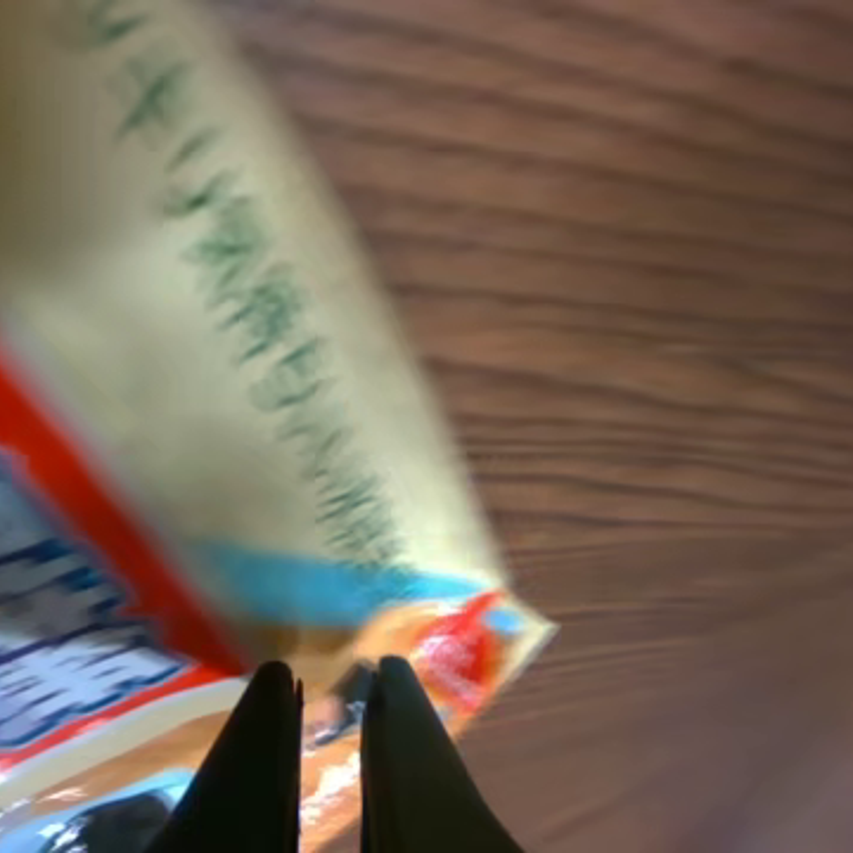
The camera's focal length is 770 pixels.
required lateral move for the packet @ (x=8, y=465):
left
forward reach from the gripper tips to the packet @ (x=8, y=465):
0.9in
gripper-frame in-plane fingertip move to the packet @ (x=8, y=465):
1.7in to the left; 0.8in up
